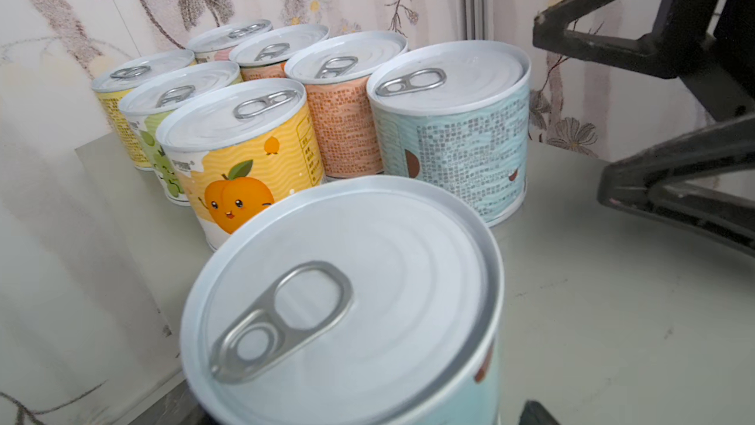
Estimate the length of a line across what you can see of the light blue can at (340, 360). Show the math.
Actual size ≈ 6.3 cm
Endpoints: (181, 360), (495, 360)
Size in the image = 495 - 181 = 314 px
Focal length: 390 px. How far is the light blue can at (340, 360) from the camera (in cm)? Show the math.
Depth = focal length · actual size / size in the image = 390 · 6.3 / 314 = 7.8 cm
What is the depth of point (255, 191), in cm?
18.1
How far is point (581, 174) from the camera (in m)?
0.204
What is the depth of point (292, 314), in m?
0.086
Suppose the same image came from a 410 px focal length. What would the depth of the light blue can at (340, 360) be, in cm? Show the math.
Depth = focal length · actual size / size in the image = 410 · 6.3 / 314 = 8.2 cm
